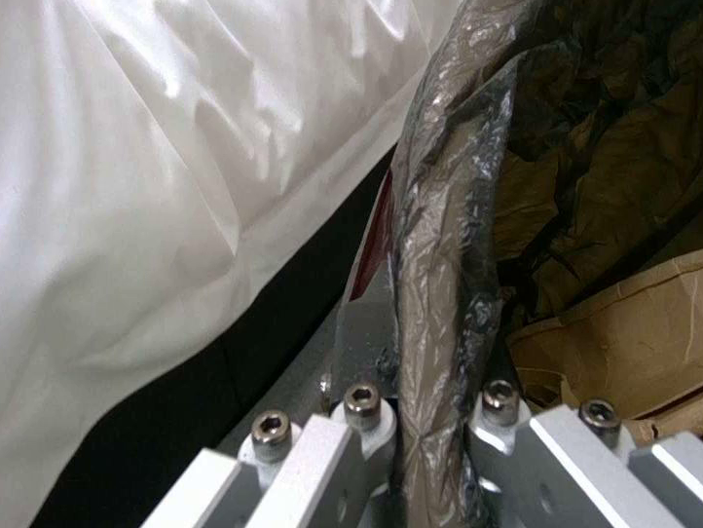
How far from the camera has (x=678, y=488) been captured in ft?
0.247

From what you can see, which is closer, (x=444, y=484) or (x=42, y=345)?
(x=444, y=484)

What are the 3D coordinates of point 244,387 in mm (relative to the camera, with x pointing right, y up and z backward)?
(-102, -88, -462)

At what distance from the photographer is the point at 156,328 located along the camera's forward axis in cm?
27.6

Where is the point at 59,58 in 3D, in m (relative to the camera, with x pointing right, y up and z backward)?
(-0.126, 0.067, -0.209)

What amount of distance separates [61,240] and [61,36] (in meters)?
0.070

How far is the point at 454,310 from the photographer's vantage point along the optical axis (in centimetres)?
10.6

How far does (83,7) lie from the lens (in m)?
0.257

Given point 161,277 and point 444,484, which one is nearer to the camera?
point 444,484

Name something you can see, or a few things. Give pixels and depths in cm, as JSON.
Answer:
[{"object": "black liner", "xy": [434, 306], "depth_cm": 10.7}]

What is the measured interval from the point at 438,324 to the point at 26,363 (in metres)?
0.172

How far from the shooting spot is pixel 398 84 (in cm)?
49.7

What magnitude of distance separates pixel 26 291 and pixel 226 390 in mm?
270

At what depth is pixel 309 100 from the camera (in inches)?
15.61

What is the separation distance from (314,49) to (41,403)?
0.277m

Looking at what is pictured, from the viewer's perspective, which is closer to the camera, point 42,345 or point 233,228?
point 42,345

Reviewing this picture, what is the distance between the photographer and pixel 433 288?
0.108 m

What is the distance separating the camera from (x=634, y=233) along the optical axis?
0.218 meters
